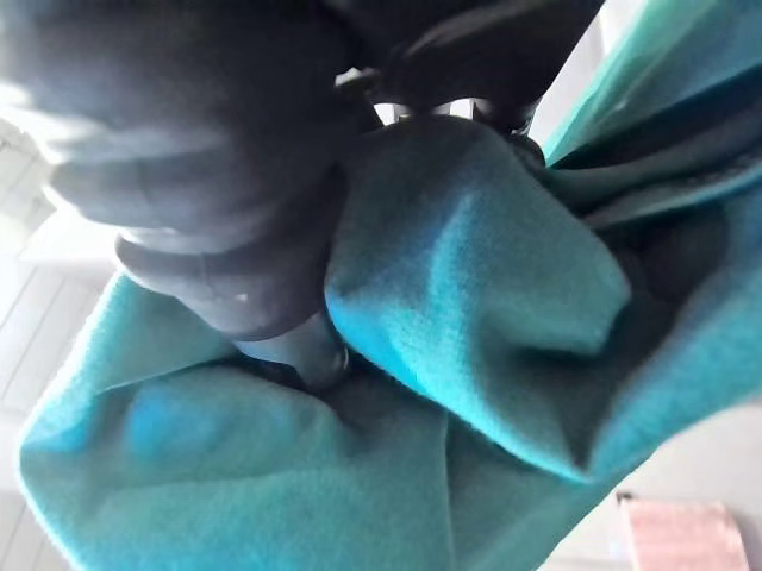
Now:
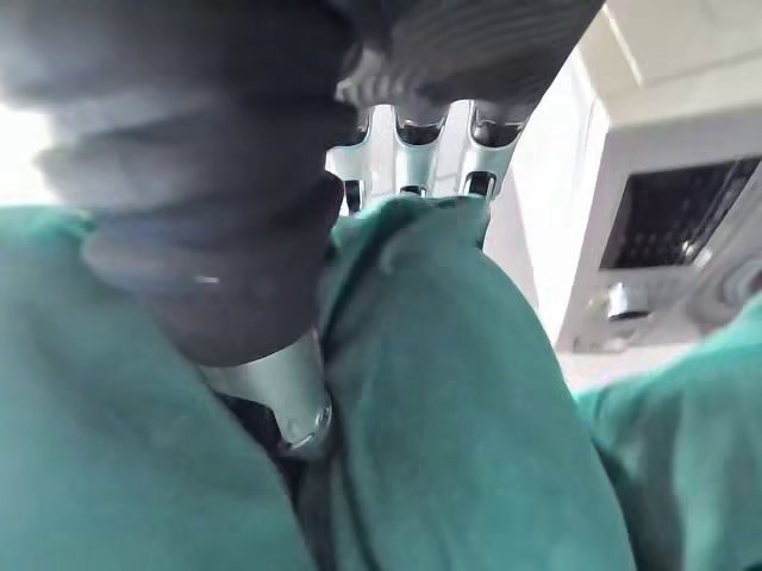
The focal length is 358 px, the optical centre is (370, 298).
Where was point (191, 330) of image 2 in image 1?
moved
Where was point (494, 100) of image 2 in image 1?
on the gripper
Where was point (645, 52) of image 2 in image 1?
out of view
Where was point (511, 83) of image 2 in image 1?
on the gripper
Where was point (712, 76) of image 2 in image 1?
out of view
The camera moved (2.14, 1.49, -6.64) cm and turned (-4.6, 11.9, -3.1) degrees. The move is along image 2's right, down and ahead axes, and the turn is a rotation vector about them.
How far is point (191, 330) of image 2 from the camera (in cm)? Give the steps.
In image 1: it moved, so can't triangulate
Estimated depth: about 6.3 cm
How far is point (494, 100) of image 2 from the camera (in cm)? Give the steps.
In image 1: it moves with the camera, so can't triangulate
Estimated depth: about 8.5 cm
